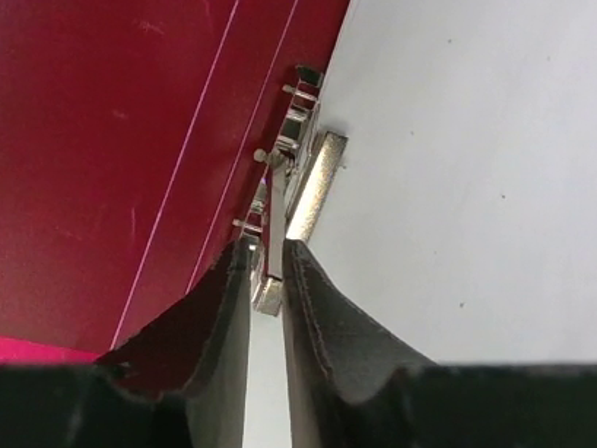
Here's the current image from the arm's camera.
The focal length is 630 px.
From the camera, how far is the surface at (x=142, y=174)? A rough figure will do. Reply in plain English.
Estimated at 20 centimeters.

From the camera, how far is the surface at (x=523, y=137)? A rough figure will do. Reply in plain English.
Estimated at 25 centimeters.

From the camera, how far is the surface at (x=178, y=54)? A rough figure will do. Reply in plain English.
Estimated at 20 centimeters.

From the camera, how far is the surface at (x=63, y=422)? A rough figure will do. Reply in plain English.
Estimated at 3 centimeters.

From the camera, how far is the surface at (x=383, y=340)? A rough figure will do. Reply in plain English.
Estimated at 9 centimeters.

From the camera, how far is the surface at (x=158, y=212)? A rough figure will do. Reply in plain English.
Estimated at 21 centimeters.

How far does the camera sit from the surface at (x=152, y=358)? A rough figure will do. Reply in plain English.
It's roughly 8 centimeters from the lens.

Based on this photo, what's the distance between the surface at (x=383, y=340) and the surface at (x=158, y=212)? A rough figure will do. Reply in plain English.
Approximately 14 centimeters.

